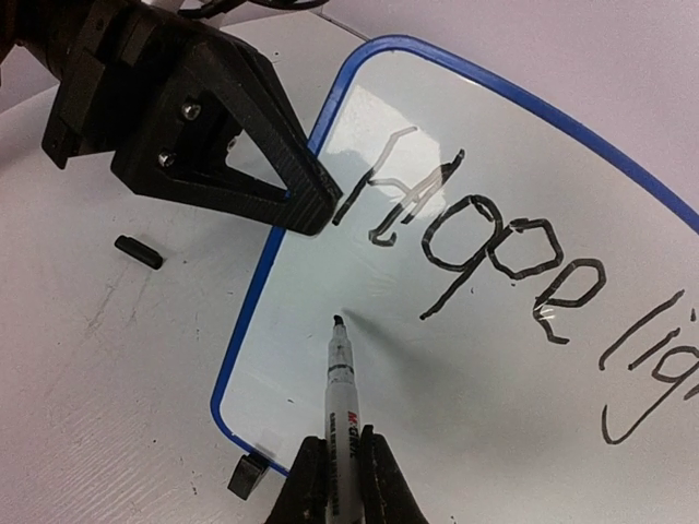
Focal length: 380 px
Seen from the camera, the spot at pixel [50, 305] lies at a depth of 224 millimeters.
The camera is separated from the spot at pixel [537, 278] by 124 millimeters.
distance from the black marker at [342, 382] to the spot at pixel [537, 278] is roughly 79 millimeters
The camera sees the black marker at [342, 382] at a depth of 109 millimeters.
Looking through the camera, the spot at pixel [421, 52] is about 114 millimeters away.
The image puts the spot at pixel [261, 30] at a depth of 516 millimeters.
